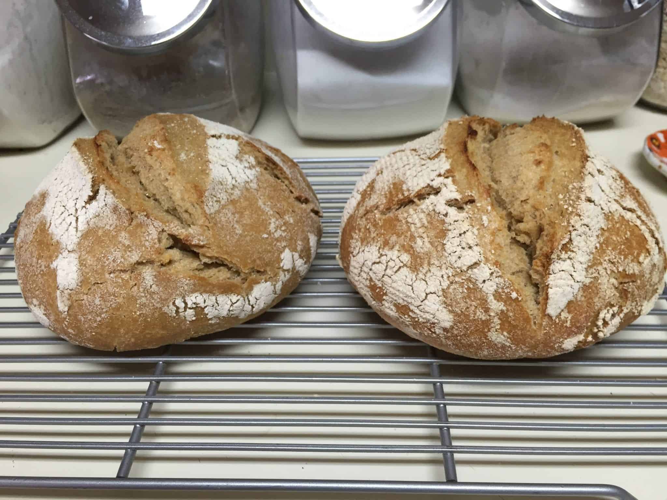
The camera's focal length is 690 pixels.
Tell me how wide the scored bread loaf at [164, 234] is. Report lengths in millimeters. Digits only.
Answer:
190
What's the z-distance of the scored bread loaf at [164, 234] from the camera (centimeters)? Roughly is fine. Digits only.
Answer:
42
